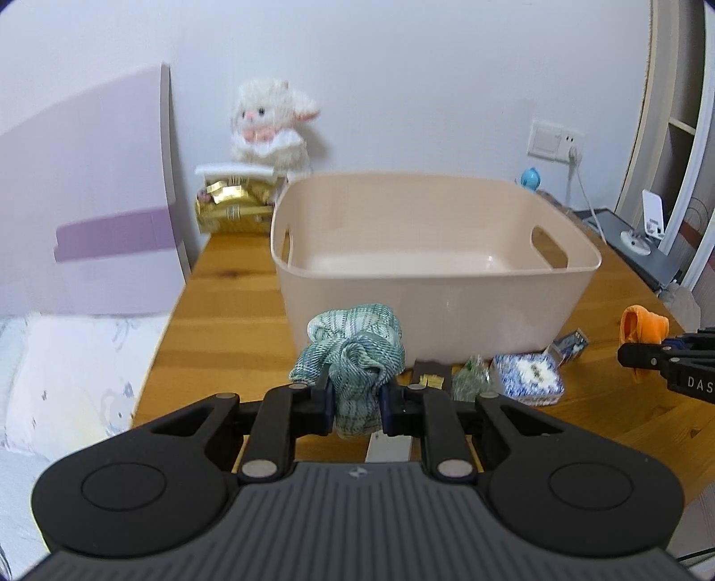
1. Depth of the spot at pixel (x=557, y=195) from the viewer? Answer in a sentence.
The distance from the camera to the spot at pixel (x=557, y=195) is 29.4 in.
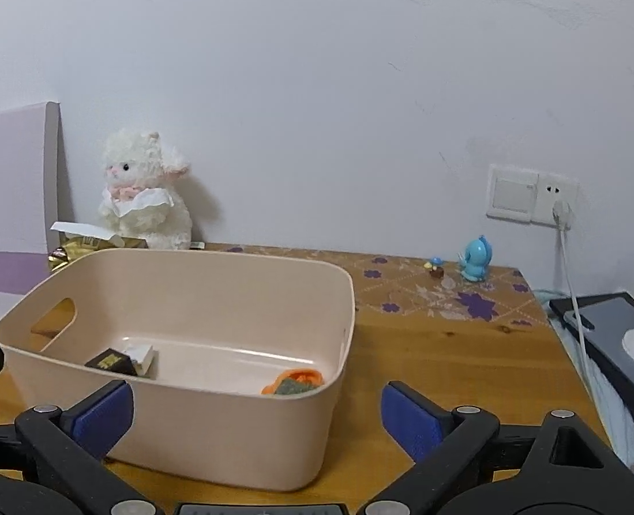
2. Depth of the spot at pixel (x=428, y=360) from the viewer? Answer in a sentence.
The distance from the camera to the spot at pixel (x=428, y=360) is 18.7 in.
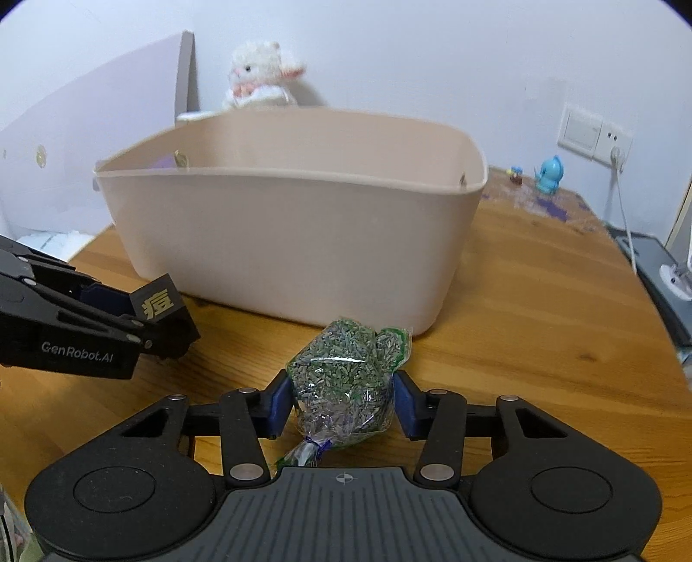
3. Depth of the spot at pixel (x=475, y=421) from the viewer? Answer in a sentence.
The distance from the camera to the spot at pixel (x=475, y=421) is 3.4 in.
